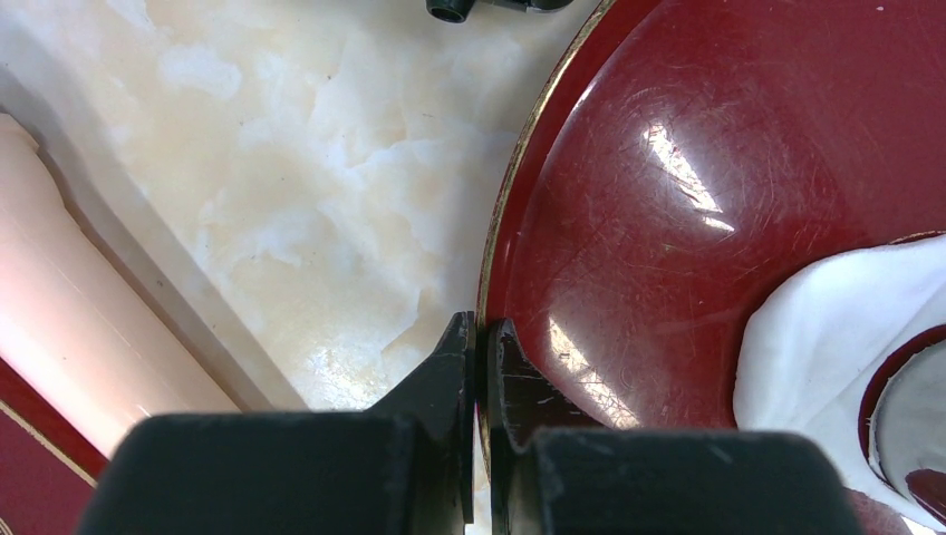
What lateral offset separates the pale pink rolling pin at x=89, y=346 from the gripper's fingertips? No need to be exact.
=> Close to 11 cm left.
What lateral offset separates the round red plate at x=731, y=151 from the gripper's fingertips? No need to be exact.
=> Close to 8 cm right.
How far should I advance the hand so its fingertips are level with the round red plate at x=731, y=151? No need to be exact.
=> 4 cm.
